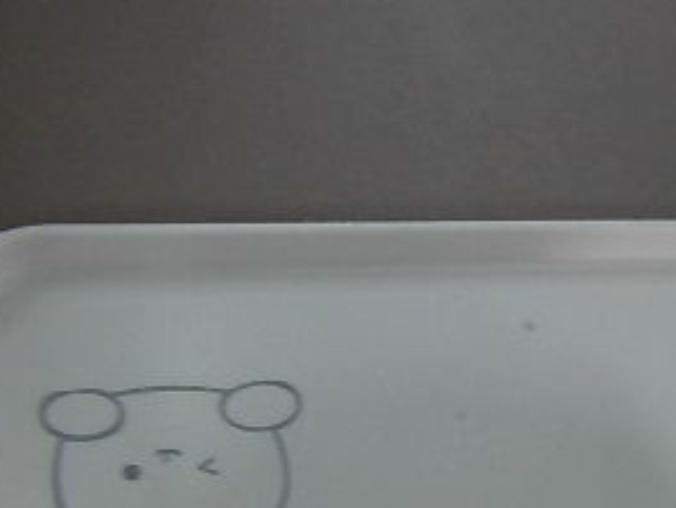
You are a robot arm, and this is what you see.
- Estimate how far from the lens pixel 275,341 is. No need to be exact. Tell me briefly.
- Approximately 0.29 metres.
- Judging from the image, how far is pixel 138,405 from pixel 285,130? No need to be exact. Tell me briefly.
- 0.08 metres or so.
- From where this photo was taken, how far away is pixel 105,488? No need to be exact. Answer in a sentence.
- Pixel 105,488 sits about 0.27 metres away.
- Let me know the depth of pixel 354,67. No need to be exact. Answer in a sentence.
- The camera is 0.32 metres from pixel 354,67.
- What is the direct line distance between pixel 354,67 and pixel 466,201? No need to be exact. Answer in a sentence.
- They're about 0.05 metres apart.
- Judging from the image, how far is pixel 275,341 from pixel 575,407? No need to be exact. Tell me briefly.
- Roughly 0.08 metres.
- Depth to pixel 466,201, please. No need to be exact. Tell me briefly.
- 0.31 metres, roughly.
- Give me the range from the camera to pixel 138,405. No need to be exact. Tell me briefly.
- 0.28 metres.
